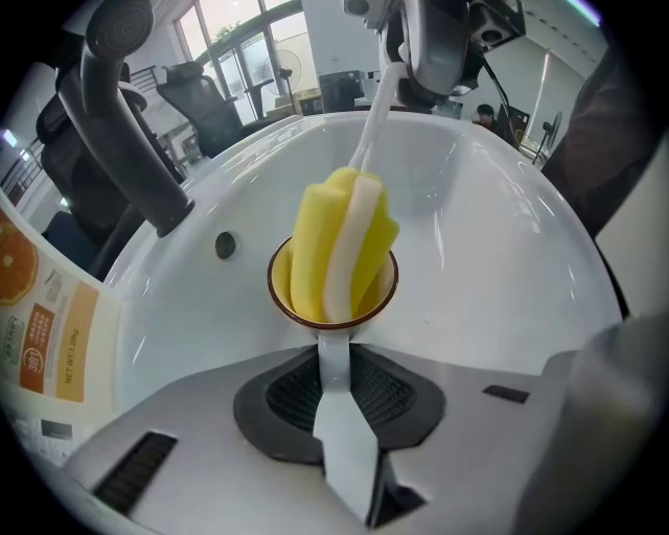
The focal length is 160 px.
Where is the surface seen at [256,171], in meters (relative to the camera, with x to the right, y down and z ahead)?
(-0.079, -0.093, 0.131)

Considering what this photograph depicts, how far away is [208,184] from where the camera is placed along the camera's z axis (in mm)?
124

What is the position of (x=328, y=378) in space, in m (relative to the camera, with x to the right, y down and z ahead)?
(-0.005, 0.066, 0.081)

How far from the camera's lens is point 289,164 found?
0.16m

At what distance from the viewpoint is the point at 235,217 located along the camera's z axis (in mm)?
116

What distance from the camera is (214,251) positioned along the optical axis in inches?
4.00

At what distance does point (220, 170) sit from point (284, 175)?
0.256 ft

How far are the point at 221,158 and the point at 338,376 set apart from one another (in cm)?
27.0

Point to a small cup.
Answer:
(280, 305)

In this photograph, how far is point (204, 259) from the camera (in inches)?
3.72

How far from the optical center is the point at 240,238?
121 mm

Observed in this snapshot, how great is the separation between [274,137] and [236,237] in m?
0.18

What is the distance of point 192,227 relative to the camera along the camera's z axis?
89mm

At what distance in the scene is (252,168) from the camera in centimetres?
12.9
